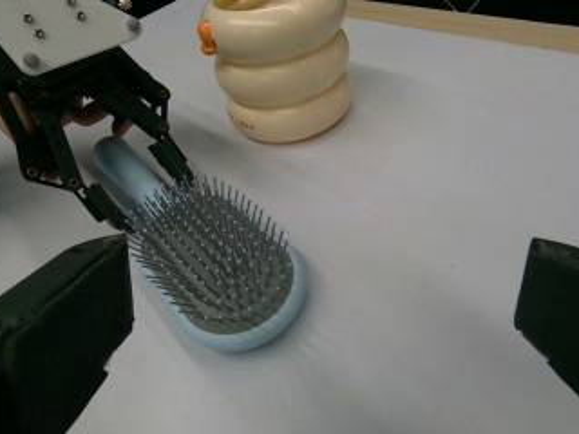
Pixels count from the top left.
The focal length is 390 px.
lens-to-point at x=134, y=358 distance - 8.0 inches
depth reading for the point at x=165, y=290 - 7.8 inches
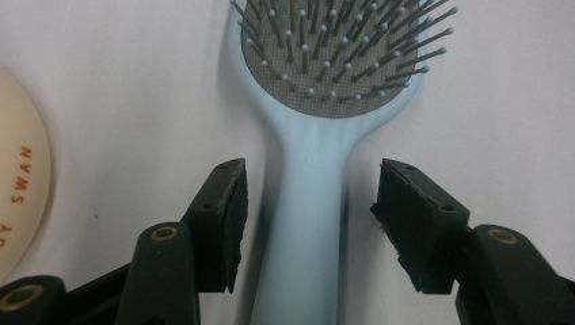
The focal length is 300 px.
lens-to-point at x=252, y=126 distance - 4.6 inches
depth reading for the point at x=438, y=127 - 4.6 inches
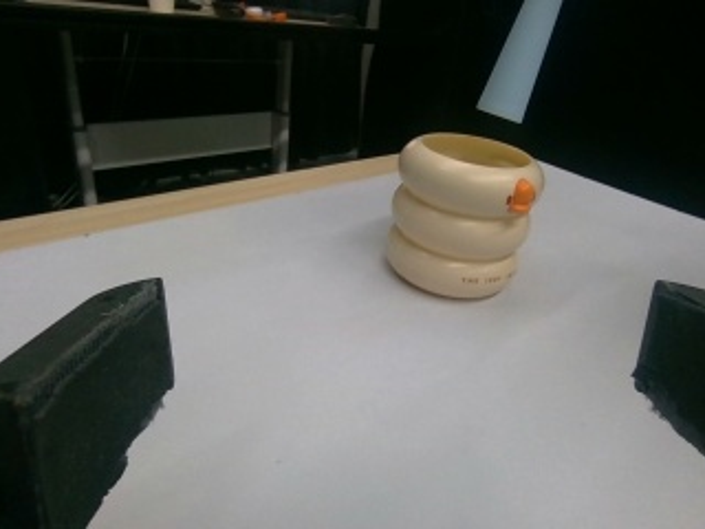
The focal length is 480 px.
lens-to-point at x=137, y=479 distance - 7.9 inches
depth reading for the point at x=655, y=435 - 10.2 inches
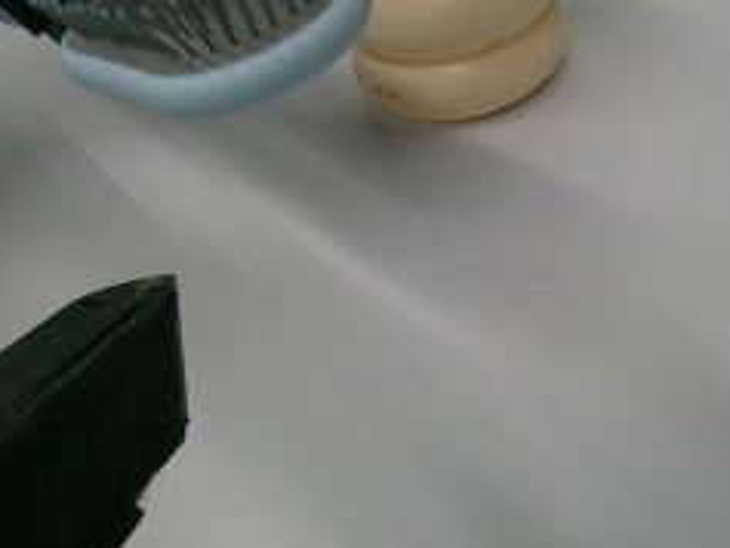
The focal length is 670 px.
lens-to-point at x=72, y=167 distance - 14.6 inches
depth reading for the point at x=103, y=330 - 3.0 inches
